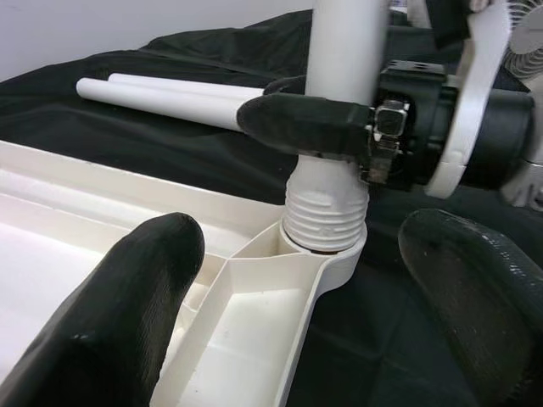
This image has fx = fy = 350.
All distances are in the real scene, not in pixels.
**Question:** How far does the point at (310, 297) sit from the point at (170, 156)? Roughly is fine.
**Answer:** 12 inches.

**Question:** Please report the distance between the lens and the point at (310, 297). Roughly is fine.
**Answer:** 9 inches.

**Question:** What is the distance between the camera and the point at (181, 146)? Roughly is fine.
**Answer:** 18 inches.

